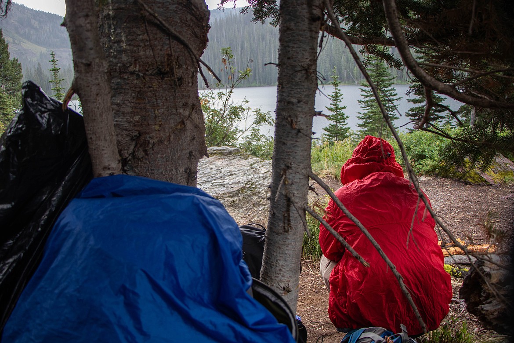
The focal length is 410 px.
Estimate the distance that separates the person in red rain jacket near column 396, row 240 and the point at column 188, row 218. Report lengths in m.
Answer:
1.17
Which one is less deep in the scene, the person in red rain jacket near column 396, row 240 or the point at column 70, row 262?
Answer:
point at column 70, row 262
How distant is the point at column 183, row 18 from the point at column 70, row 262? Report lengths in m.
Answer:
1.14
